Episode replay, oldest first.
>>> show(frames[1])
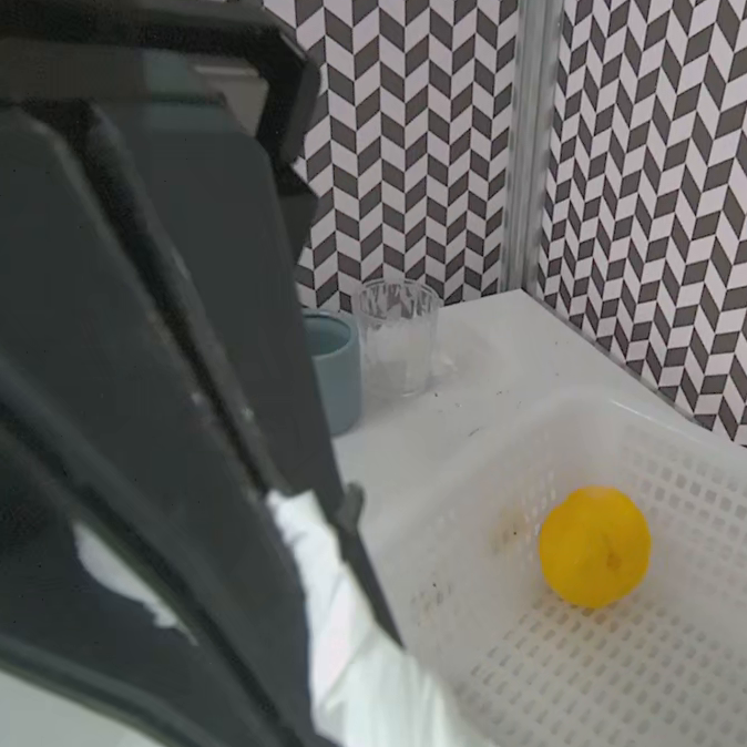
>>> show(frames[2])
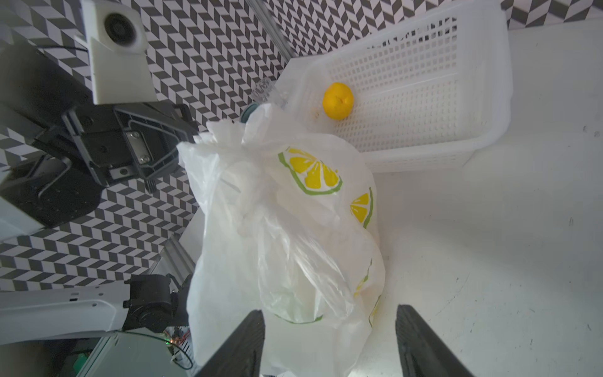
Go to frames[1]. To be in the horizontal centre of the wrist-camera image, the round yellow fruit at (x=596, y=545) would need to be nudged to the left.
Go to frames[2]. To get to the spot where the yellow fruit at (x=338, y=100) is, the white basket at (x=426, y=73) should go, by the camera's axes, 7 inches left, 1 inch down and 2 inches forward.
